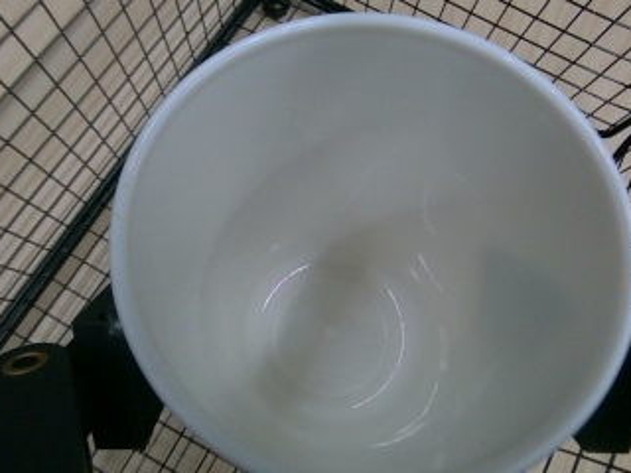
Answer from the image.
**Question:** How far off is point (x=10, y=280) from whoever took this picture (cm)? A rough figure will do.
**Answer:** 18 cm.

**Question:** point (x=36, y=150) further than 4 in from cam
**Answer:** Yes.

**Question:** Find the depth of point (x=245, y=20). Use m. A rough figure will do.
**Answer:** 0.23 m.

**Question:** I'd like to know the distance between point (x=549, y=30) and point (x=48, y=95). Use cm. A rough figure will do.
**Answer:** 27 cm.

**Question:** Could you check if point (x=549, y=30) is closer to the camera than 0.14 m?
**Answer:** No.

